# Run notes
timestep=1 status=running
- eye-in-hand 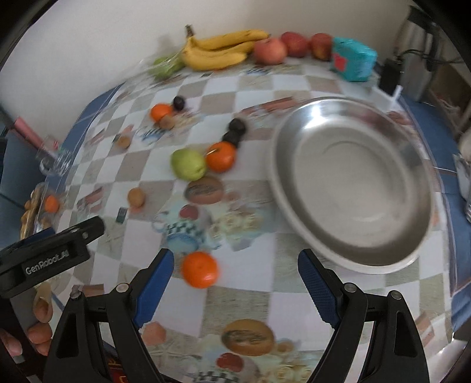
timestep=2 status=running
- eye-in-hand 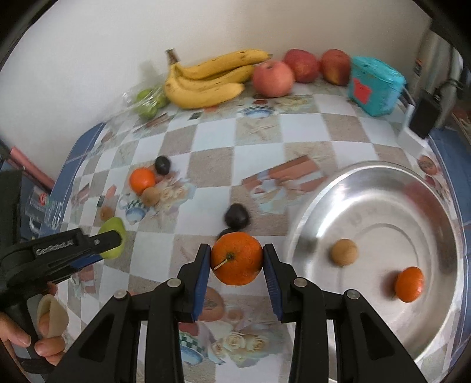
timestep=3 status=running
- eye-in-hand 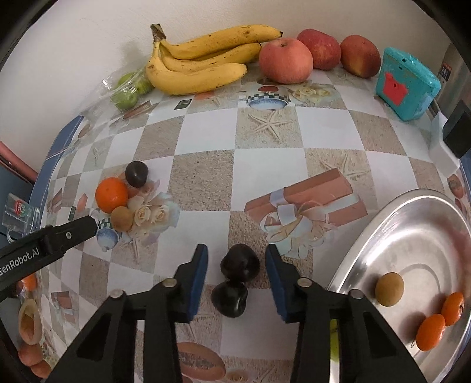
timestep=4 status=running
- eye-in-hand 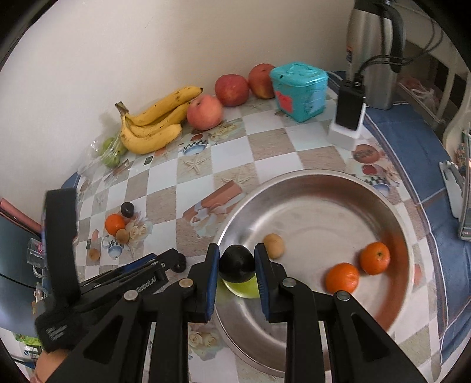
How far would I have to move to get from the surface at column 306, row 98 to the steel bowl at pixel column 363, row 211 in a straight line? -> 18.9 centimeters
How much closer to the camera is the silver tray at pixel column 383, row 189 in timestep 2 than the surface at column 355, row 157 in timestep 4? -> 7.0 centimeters
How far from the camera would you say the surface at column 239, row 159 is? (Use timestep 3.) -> 16.6 centimeters
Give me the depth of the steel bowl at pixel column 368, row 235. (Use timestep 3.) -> 9.1 centimeters
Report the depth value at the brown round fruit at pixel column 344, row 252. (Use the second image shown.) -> 13.6 centimeters
